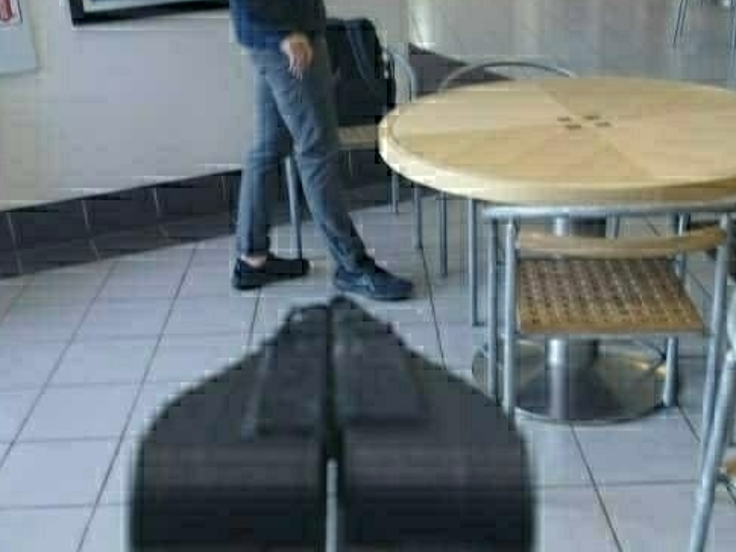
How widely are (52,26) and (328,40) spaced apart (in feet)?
2.852

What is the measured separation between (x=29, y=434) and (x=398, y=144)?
109.1 centimetres

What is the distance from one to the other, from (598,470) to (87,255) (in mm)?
1892

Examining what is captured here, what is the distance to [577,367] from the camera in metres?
2.333

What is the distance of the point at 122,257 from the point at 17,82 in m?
0.641

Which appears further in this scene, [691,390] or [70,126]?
[70,126]

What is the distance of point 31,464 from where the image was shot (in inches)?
86.10

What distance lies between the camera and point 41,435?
228.8cm

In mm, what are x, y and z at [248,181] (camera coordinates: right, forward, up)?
(-341, 2817, 271)

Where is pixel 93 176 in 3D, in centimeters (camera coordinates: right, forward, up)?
(-91.6, 329.2, 33.2)

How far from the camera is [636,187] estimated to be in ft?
5.868

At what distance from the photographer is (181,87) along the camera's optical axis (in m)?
3.283

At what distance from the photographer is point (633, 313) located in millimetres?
1905

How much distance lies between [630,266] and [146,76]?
1.838 meters

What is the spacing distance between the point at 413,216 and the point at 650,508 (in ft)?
5.450

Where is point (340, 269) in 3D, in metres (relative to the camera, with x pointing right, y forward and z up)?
(-0.078, 2.807, 0.020)

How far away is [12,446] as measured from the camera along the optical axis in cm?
226.1

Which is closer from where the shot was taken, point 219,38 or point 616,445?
point 616,445

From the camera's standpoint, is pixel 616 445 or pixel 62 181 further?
pixel 62 181

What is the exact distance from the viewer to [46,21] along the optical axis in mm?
3087

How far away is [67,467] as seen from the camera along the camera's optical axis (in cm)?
217.0
